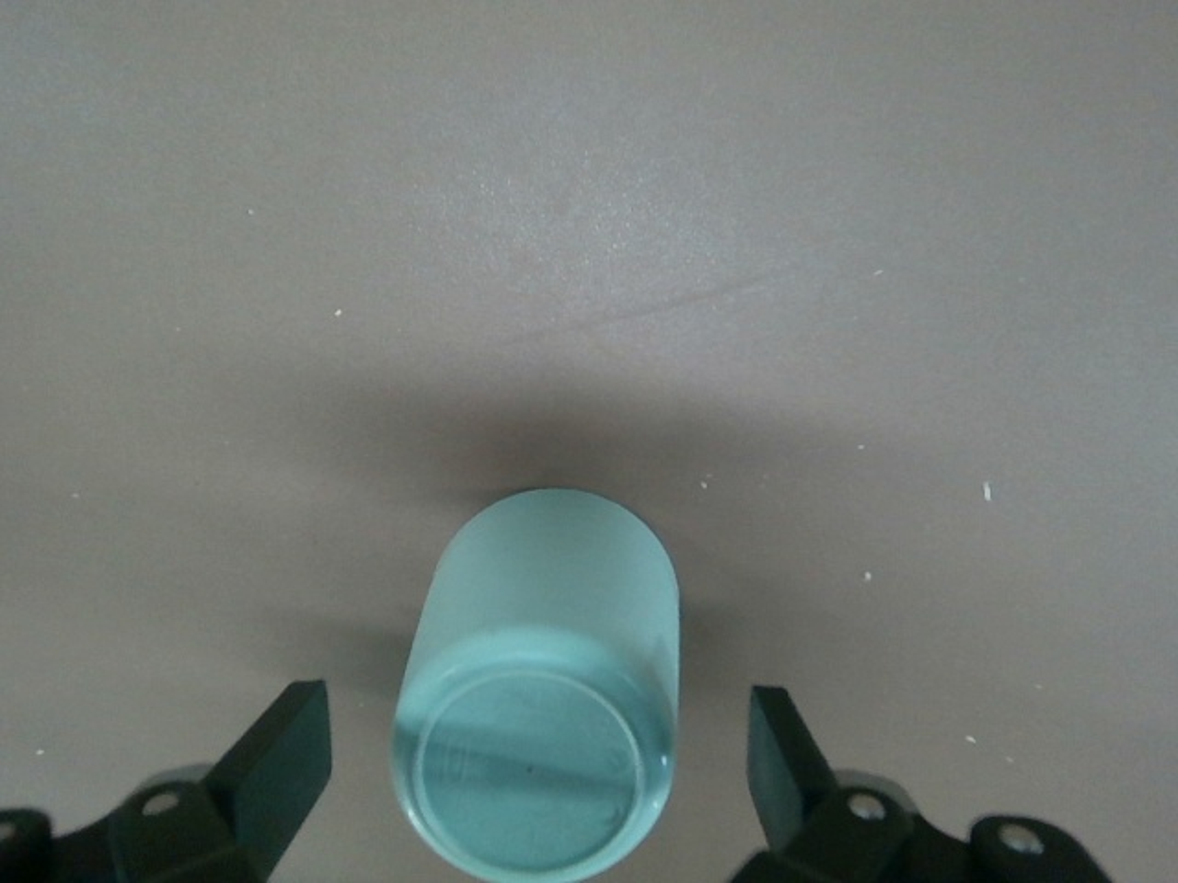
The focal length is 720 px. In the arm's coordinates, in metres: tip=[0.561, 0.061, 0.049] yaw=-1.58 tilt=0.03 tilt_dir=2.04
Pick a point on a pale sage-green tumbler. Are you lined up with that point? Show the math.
Pale sage-green tumbler: pixel (538, 707)
Going straight down, the gripper lands at: (546, 703)
Offset right in the image ≈ 0.001 m
Offset up in the image ≈ 0.015 m
Image right, in the arm's axes = (cos(yaw), sin(yaw)) = (cos(-1.58), sin(-1.58)) = (-0.009, -1.000)
Image up, in the arm's axes = (-sin(yaw), cos(yaw)) = (1.000, -0.009)
Move = offset right × image right + offset up × image up = 0.001 × (-0.009, -1.000) + 0.015 × (1.000, -0.009) = (0.015, -0.001) m
Goal = tip + move = (0.561, 0.061) + (0.015, -0.001) = (0.576, 0.060) m
Length of the move = √(0.015² + (-0.001)²) = 0.015 m
Lined up (within 0.02 m)? 0.015 < 0.02, so yes
